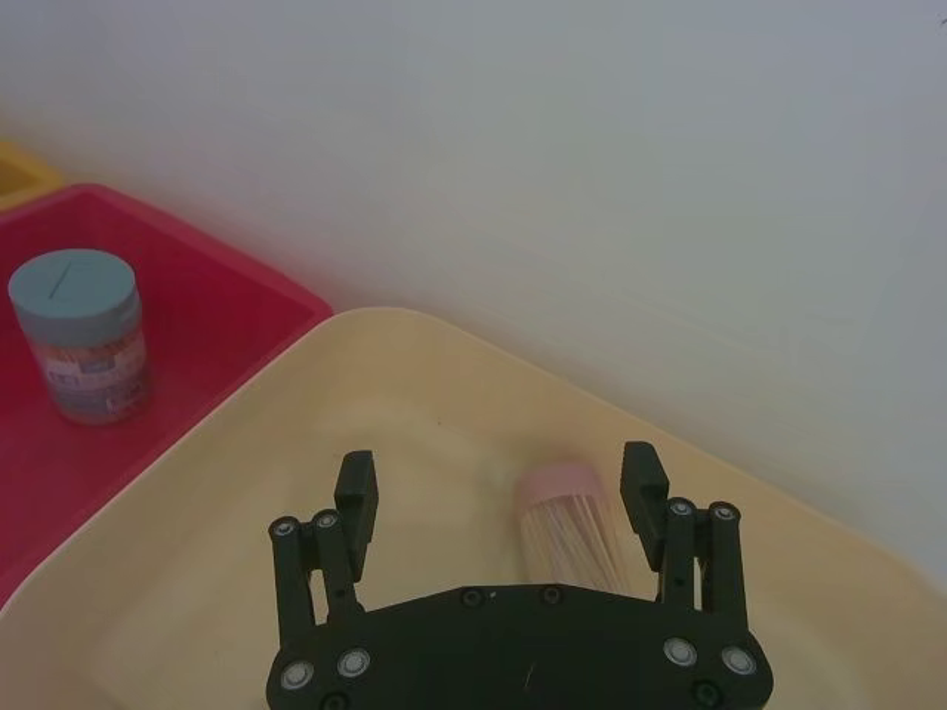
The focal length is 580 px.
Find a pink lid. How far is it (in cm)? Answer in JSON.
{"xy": [551, 481], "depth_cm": 32.5}
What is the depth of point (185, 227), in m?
0.32
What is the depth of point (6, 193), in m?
0.34
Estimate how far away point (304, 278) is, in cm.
36.1
